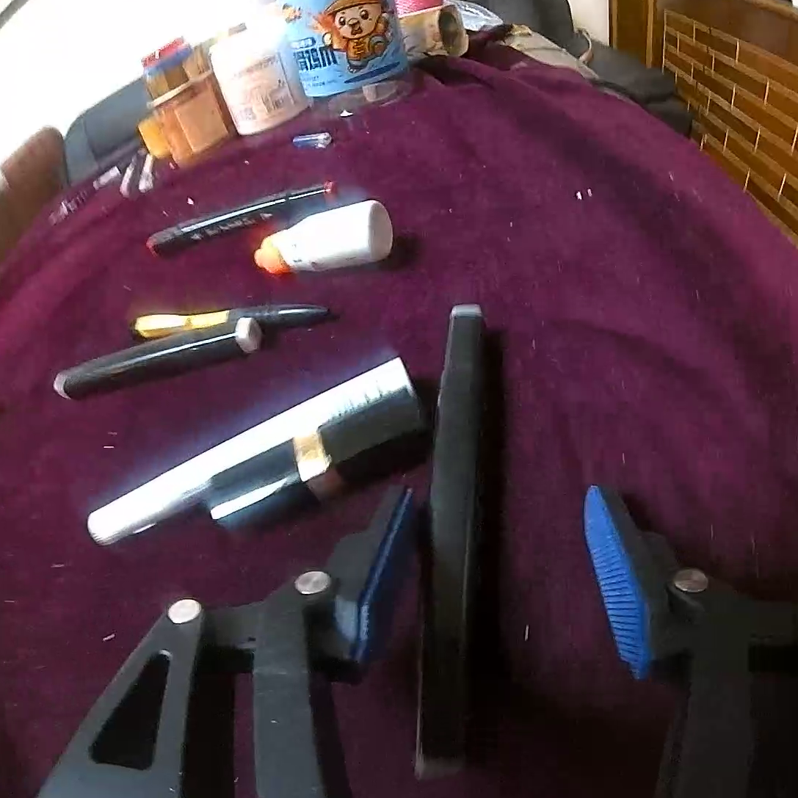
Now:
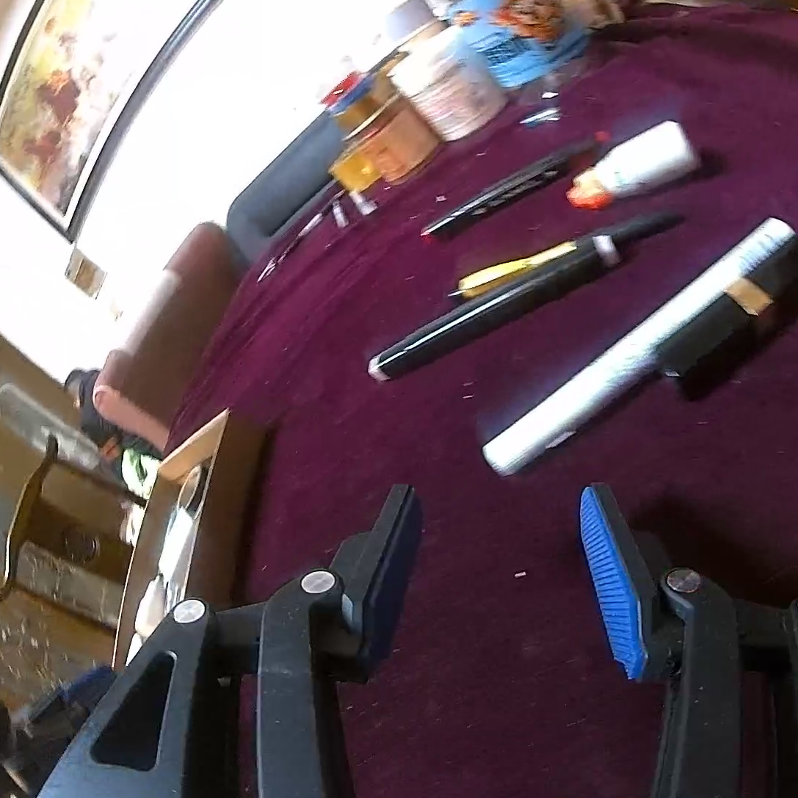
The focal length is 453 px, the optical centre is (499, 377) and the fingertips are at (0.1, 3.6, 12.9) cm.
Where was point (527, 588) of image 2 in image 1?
[114, 648]
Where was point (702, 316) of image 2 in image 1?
[261, 461]
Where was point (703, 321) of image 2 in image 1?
[260, 466]
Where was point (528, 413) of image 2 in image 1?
[124, 496]
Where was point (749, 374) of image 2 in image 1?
[301, 529]
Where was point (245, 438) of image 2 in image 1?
out of view
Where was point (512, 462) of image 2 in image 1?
[108, 536]
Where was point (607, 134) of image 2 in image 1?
[332, 190]
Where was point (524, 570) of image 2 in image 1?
[113, 632]
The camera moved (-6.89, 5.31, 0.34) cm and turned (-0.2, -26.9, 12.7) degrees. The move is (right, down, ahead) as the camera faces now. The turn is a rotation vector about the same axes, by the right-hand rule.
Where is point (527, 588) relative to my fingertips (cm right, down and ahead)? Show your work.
In image 1: (114, 648)
Lens distortion: too large to triangulate
Estimated depth ≈ 14.0 cm
Right of the camera ≈ 1.0 cm
Down from the camera ≈ 7.1 cm
From the fingertips = (right, down, depth) - fingertips = (1.0, 7.1, 14.0) - (0.1, 3.6, 12.9) = (0.9, 3.5, 1.1) cm
If I closed now, would that point be between the fingertips? no
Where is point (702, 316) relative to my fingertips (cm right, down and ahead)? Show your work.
In image 1: (261, 461)
Lens distortion: too large to triangulate
Estimated depth ≈ 13.7 cm
Right of the camera ≈ 6.7 cm
Down from the camera ≈ -2.0 cm
From the fingertips = (right, down, depth) - fingertips = (6.7, -2.0, 13.7) - (0.1, 3.6, 12.9) = (6.6, -5.6, 0.8) cm
If I closed now, would that point be between the fingertips? no
